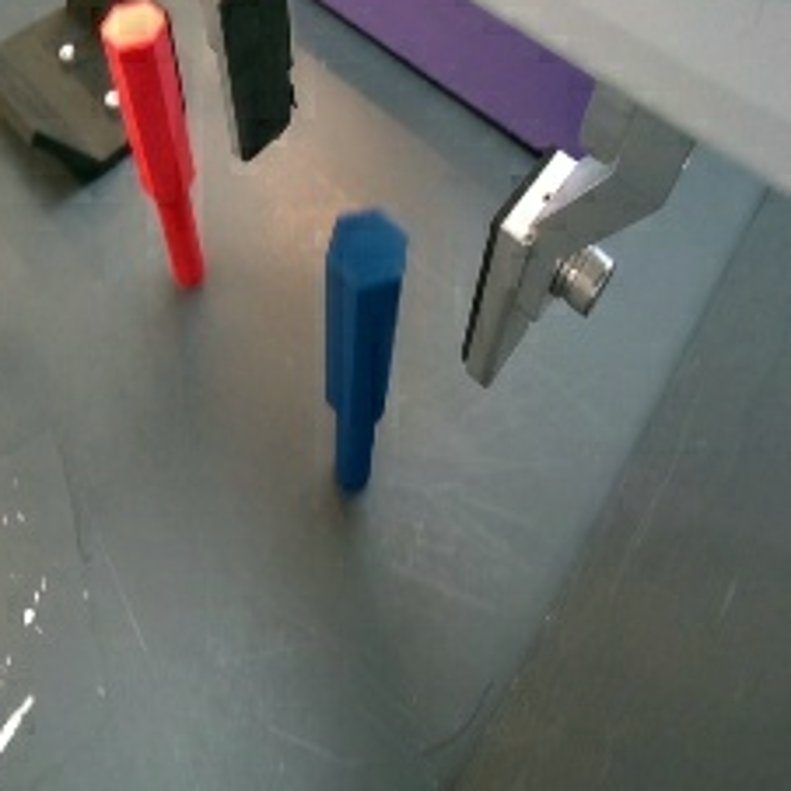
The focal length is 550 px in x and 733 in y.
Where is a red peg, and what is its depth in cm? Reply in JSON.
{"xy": [155, 134], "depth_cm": 20.6}
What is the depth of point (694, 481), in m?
0.19
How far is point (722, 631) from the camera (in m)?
0.15
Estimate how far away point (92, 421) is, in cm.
23.3
